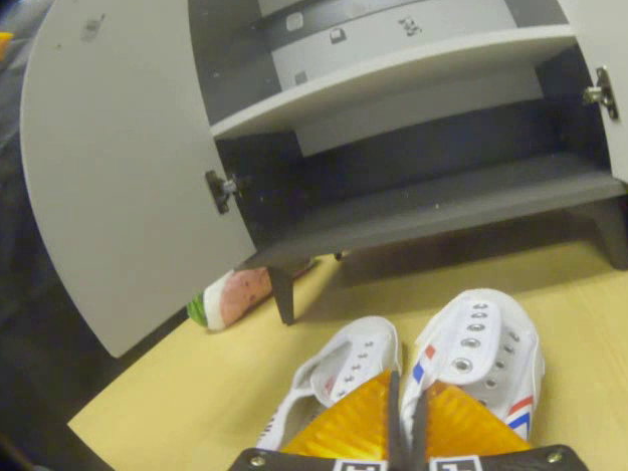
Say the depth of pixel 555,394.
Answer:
16.6cm.
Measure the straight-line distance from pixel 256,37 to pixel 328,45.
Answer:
15.9cm.
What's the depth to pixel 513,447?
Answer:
6.5cm.
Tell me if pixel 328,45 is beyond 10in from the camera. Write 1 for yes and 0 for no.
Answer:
1
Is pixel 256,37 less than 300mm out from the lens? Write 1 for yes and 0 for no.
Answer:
0
